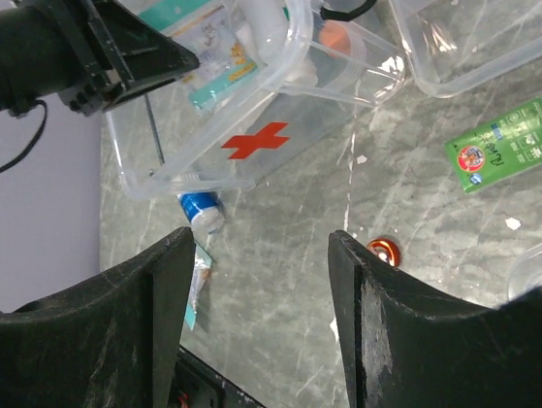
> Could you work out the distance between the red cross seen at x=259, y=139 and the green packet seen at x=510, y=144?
Somewhere around 0.159 meters.
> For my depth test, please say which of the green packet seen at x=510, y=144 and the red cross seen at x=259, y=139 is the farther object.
It would be the red cross.
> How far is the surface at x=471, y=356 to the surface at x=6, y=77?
I'd say 0.276 meters.
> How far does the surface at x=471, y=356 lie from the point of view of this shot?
That's 0.049 meters.
